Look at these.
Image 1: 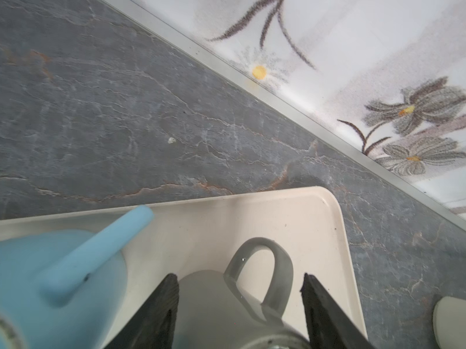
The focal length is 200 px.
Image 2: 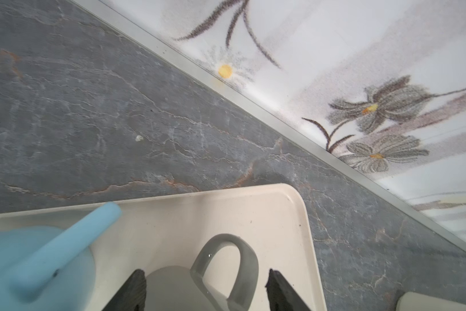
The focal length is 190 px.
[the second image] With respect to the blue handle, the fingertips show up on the right side of the frame.
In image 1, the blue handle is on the left.
